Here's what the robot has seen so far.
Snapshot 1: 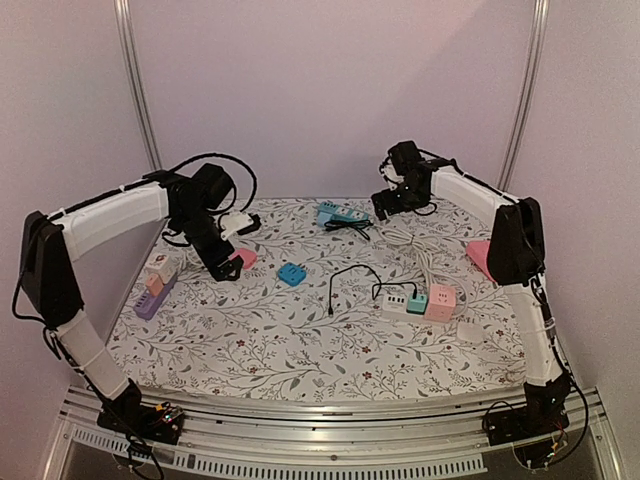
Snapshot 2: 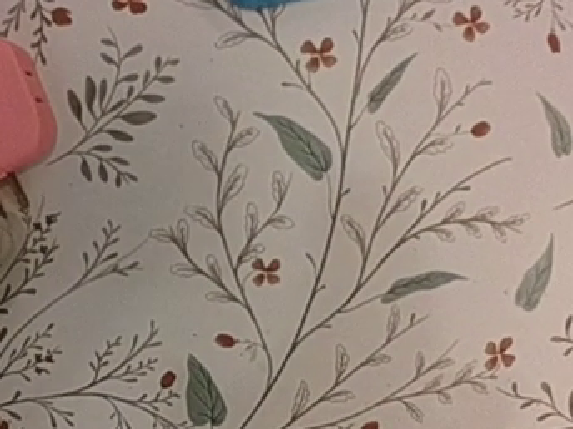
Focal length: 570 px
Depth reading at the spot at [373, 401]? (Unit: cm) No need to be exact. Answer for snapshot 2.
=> About 23 centimetres.
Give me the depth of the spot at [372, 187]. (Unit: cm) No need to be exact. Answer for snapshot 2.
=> About 22 centimetres.
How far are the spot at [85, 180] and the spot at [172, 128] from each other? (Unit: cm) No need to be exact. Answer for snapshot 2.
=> About 4 centimetres.
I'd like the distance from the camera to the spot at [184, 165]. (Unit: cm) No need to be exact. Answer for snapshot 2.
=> About 22 centimetres.
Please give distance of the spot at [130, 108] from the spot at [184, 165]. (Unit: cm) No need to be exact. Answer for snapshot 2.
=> About 3 centimetres.
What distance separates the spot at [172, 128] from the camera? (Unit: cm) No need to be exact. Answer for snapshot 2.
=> About 22 centimetres.
